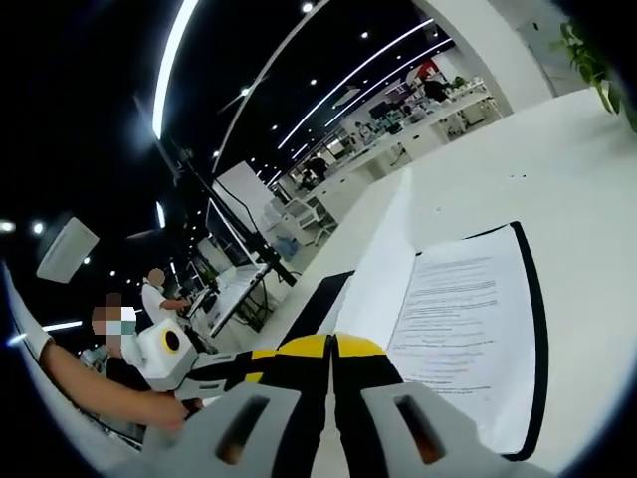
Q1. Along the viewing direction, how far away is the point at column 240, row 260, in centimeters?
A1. 67.2 cm

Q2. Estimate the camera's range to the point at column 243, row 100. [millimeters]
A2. 2475 mm

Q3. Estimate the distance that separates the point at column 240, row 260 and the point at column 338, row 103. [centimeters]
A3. 614.6 cm

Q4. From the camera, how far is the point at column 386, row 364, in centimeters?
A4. 7.4 cm

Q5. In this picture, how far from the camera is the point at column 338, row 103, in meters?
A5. 5.150 m

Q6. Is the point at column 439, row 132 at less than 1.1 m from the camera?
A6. nope

